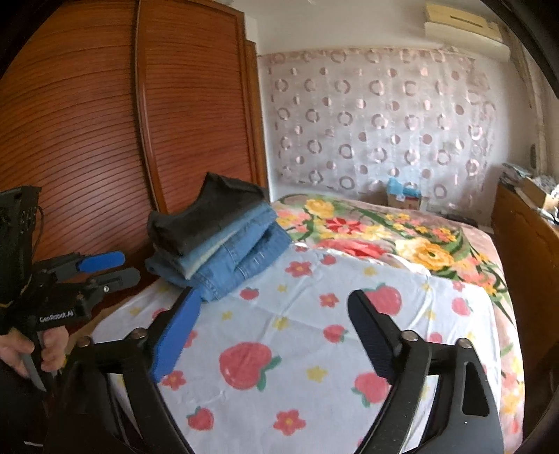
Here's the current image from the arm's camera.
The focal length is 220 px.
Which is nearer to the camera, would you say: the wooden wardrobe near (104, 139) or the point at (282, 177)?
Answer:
wooden wardrobe near (104, 139)
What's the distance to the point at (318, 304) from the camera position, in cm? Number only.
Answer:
33.6
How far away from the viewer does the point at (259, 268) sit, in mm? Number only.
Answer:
414
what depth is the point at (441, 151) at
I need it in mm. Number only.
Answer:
1328
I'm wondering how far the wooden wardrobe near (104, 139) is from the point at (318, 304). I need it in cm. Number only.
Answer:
87.7
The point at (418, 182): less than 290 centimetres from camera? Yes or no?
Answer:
Yes.
